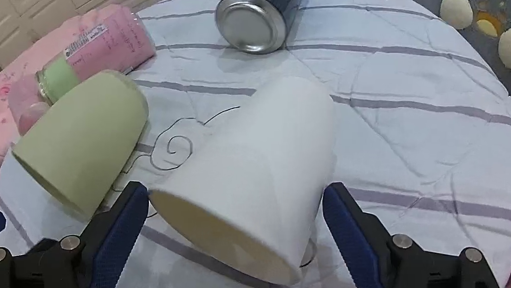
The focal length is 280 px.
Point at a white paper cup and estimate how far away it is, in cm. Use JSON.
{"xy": [245, 196], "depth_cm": 8.9}
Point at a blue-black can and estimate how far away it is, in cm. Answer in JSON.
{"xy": [255, 15], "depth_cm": 21.3}
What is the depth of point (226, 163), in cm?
10.0
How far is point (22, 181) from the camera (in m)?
0.239
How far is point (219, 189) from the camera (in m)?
0.090
